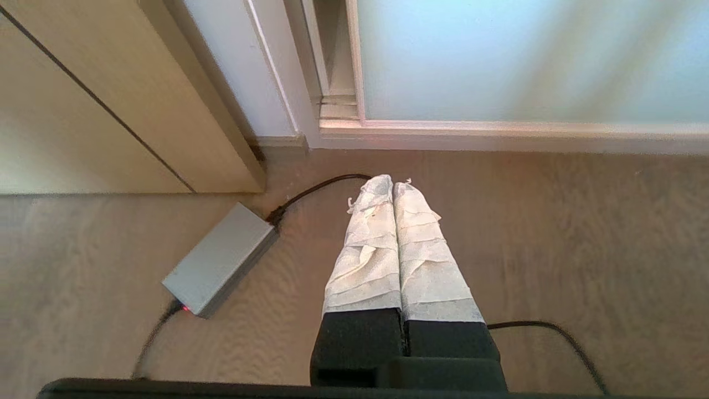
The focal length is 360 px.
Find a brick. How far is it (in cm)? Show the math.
Position in the image: (221, 257)
Endpoints: (182, 303), (259, 217)
Span in the image = sqrt((259 - 182)^2 + (303 - 217)^2) = 115 px
Actual span: about 20.7 cm
Distance from the camera = focal length * actual span / span in the image = 360 * 20.7 / 115 = 64.8 cm
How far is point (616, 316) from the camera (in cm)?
66.1
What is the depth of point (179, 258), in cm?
75.6
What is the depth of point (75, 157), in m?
0.659
